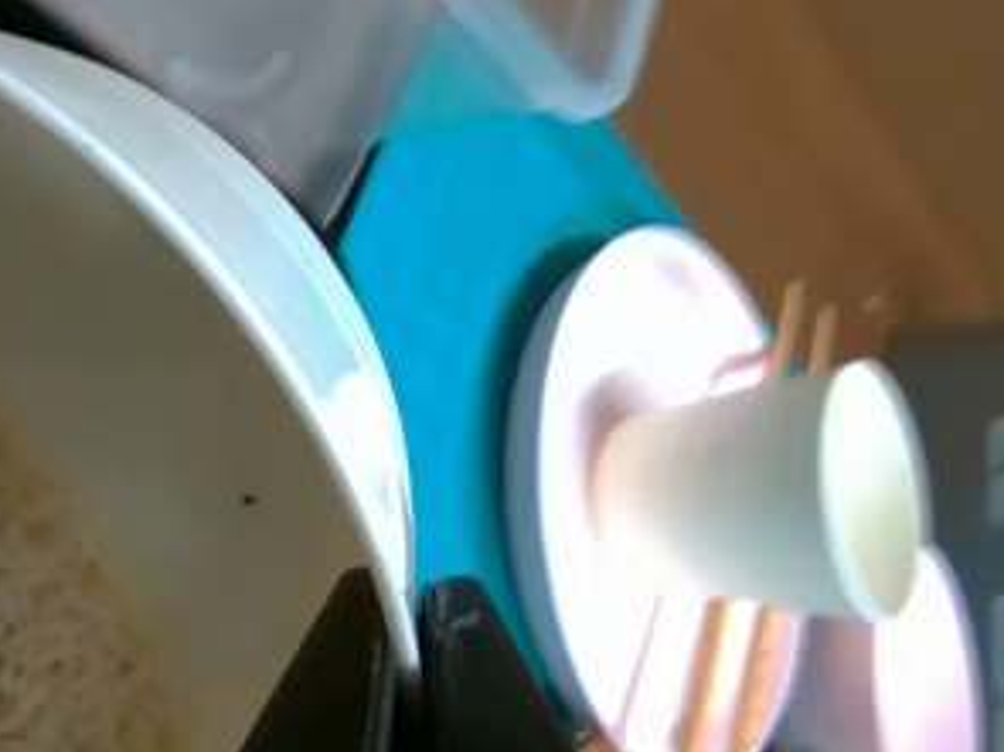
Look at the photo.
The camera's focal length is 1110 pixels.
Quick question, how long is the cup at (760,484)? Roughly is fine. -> Around 104 mm, longest side.
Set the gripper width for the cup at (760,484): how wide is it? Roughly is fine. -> Looks like 65 mm.
